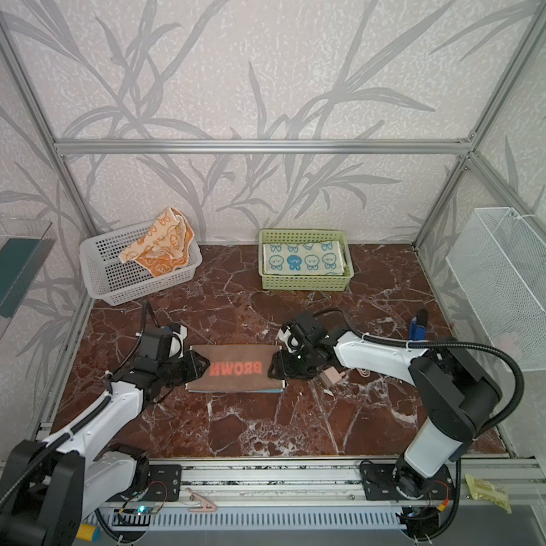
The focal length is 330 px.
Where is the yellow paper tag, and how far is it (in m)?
(480, 490), 0.735 m
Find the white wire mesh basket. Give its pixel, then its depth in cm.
(520, 314), 80.7 cm
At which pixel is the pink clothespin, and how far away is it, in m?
(209, 507), 0.720 m
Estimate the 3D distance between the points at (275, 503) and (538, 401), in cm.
65.3
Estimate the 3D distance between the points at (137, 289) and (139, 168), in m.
0.377
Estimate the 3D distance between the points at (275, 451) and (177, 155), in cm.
86.2
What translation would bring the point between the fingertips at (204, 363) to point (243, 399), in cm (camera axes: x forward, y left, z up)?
0.7, -10.1, -9.7
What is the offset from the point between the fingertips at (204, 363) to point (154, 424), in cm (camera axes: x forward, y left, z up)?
-3.4, 12.3, -14.6
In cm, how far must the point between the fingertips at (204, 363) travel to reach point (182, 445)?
20.0
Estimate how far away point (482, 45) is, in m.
0.798
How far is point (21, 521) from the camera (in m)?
0.407
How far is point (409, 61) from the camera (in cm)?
83.0
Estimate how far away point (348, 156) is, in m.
1.026
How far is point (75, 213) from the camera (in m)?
1.128
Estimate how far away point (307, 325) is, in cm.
75.2
